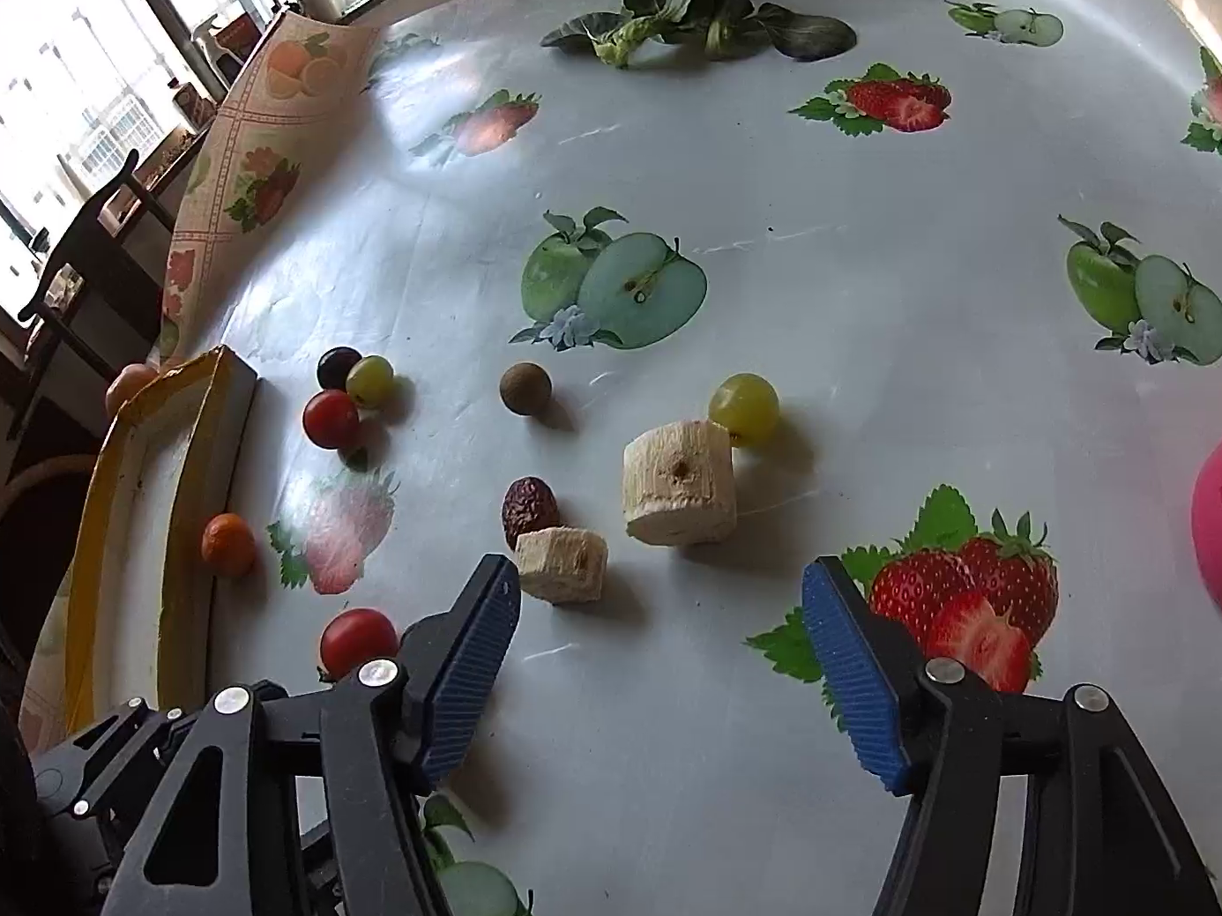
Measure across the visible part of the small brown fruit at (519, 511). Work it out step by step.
Real size ≈ 2.1 cm
Opposite edges: (501, 520), (553, 496)
Apparent size = sqrt((553 - 501)^2 + (520 - 496)^2) = 57 px
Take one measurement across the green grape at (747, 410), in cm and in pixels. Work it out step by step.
Real size ≈ 2.4 cm
Opposite edges: (723, 383), (770, 435)
Apparent size = sqrt((770 - 723)^2 + (435 - 383)^2) = 70 px
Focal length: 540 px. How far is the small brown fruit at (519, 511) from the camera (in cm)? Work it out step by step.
Distance = focal length * real size / apparent size = 540 * 2.1 / 57 = 19.9 cm
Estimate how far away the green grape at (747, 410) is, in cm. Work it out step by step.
Distance = focal length * real size / apparent size = 540 * 2.4 / 70 = 18.5 cm
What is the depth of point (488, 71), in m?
0.338
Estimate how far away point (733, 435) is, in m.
0.185
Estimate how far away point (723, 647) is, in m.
0.154
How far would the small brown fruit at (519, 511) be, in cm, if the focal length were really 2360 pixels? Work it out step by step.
Distance = focal length * real size / apparent size = 2360 * 2.1 / 57 = 86.9 cm
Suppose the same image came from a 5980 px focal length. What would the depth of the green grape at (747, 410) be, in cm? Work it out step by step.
Distance = focal length * real size / apparent size = 5980 * 2.4 / 70 = 205.0 cm
